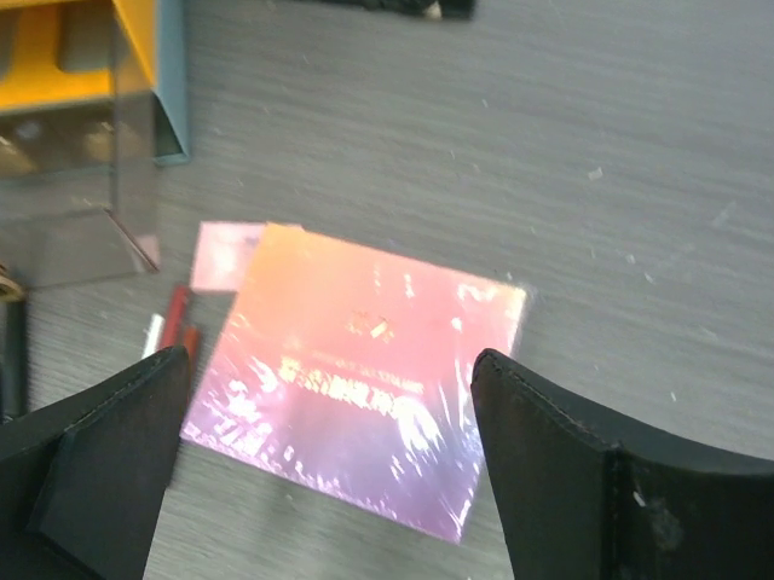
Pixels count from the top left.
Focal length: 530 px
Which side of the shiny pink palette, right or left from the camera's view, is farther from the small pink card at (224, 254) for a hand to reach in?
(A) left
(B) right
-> B
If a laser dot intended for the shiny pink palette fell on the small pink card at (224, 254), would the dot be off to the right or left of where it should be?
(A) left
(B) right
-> A
